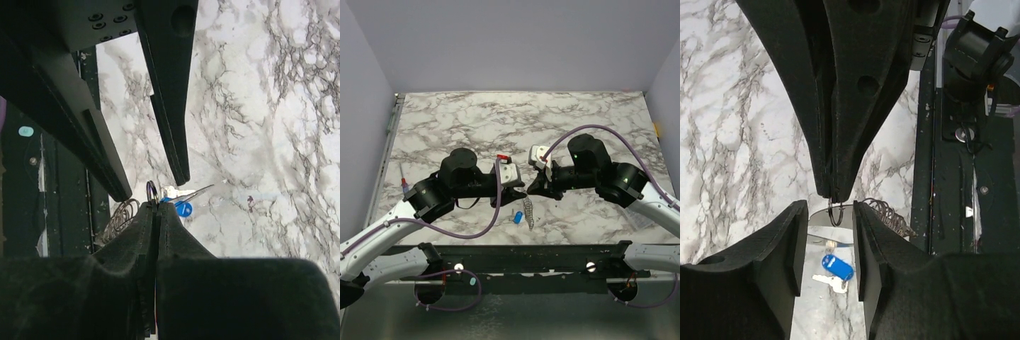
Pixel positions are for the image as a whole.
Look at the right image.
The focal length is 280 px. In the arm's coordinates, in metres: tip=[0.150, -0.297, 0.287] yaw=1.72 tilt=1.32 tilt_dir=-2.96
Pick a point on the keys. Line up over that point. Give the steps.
Keys: at (836, 271)
Spot straight below the gripper: (857, 269)
Offset right in the image ≈ -0.030 m
Offset up in the image ≈ -0.002 m
Image right, in the arm's axes = (cos(yaw), sin(yaw)) = (cos(1.72), sin(1.72)) = (-0.149, 0.989)
Image up, in the arm's axes = (-sin(yaw), cos(yaw)) = (-0.989, -0.149)
Move = offset right × image right + offset up × image up = -0.030 × (-0.149, 0.989) + (-0.002) × (-0.989, -0.149) = (0.006, -0.029) m
Goal = tip + move = (0.150, -0.297) + (0.006, -0.029) = (0.156, -0.326) m
Length of the move = √(0.006² + (-0.029)²) = 0.030 m
Lined up before moving (within 0.02 m)? 0.030 ≥ 0.02, so no
